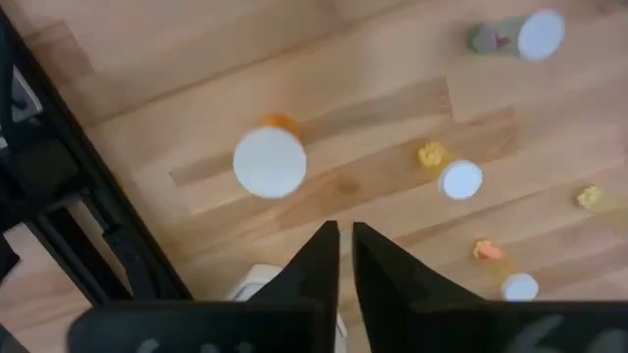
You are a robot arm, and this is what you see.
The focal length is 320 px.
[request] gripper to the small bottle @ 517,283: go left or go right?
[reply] right
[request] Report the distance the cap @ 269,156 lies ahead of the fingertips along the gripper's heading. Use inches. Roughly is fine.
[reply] 4
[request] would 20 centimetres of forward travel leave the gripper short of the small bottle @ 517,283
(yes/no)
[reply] no
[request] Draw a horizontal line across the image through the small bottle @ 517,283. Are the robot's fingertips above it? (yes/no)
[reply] yes
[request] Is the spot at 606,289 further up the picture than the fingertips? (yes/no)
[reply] no
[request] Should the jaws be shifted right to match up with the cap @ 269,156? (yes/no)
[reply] no
